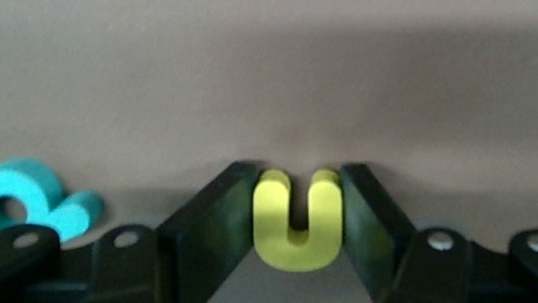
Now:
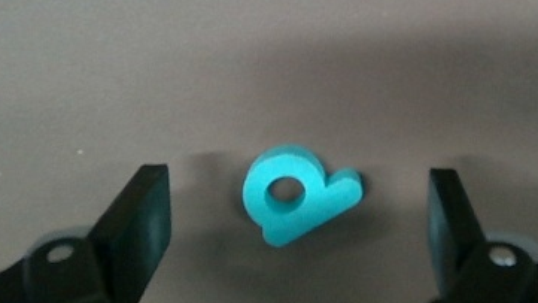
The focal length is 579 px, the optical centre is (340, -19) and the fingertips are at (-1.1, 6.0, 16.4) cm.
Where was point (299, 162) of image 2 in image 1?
[22, 180]
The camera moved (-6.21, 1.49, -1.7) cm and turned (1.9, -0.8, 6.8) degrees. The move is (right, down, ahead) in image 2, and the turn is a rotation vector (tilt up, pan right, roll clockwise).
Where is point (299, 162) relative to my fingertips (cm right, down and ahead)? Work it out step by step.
In image 1: (22, 180)
Lens distortion: small
Corrected for the turn = (22, 180) rotated by (-1.9, 0.8, -6.8) degrees = (55, 236)
Shift in x = 55 - 299 = -244 px
Pixels from centre = 55 - 340 = -285 px
Depth = (focal length * move right - pixels from centre * move ahead) / shift = (579 * (-6.21) - (-285) * (-1.7)) / (-244) = (-3595.59 - 484.5) / (-244) = -4080.09 / (-244) = 16.7 cm
Right of the camera = (x - centre x) * depth / focal length = (299 - 340) * 16.7 / 579 = -1.2 cm
Down from the camera = (y - centre y) * depth / focal length = (162 - (-19)) * 16.7 / 579 = 5.2 cm
Offset = (right, down, depth) - fingertips = (-1.2, 5.2, 16.7) - (-1.1, 6.0, 16.4) = (-0.1, -0.8, 0.3) cm
Would the fingertips close on that exact spot? yes
